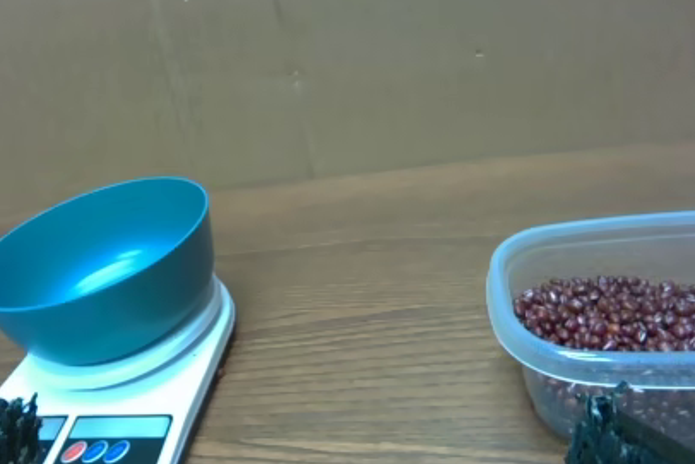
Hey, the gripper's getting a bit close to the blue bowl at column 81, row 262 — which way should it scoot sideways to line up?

left

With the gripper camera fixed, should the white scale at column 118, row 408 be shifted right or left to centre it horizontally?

right

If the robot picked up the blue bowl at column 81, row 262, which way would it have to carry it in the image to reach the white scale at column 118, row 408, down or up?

down

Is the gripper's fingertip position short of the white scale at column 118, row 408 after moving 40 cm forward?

nope

